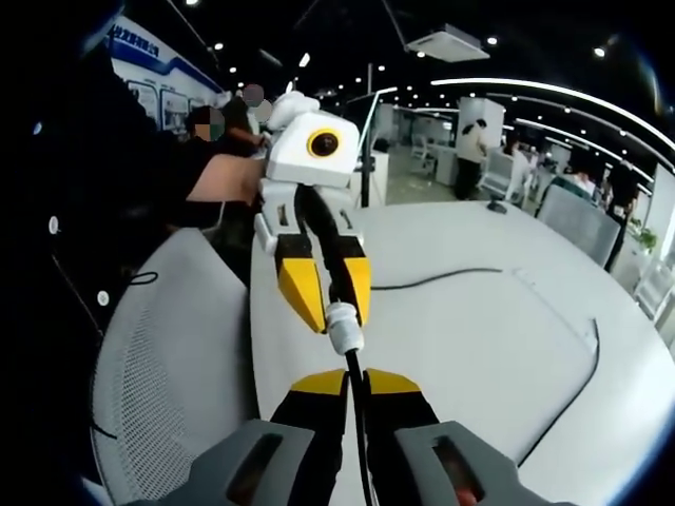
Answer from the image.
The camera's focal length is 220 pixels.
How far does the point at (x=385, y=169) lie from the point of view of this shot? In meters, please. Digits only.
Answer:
1.949
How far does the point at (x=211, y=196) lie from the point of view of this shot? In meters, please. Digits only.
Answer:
0.249
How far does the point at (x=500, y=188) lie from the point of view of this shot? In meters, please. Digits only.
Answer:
2.120
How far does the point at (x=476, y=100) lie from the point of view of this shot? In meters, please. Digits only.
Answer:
3.642
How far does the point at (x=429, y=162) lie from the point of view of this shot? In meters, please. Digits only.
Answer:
4.028
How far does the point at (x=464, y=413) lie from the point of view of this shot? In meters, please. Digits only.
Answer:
0.204
